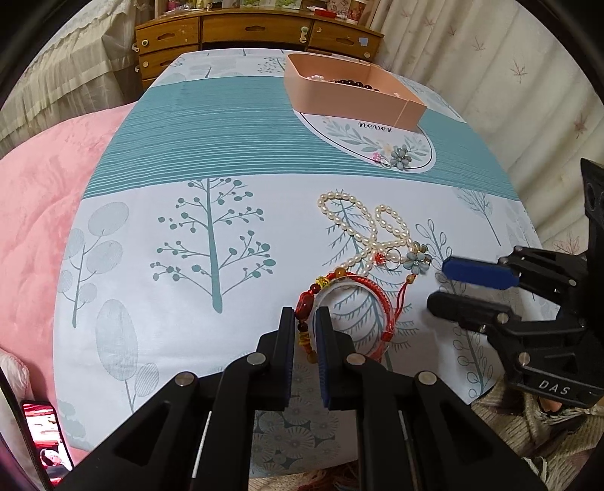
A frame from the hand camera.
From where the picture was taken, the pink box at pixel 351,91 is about 0.212 meters away.
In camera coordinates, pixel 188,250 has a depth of 0.143 meters.
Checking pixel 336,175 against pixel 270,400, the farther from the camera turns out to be pixel 336,175.
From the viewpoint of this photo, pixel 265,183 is 0.178 meters away.
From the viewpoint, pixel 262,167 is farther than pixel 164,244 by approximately 0.044 meters.
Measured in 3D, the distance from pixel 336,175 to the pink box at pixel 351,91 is 0.120 meters.
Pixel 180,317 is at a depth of 0.124 meters.
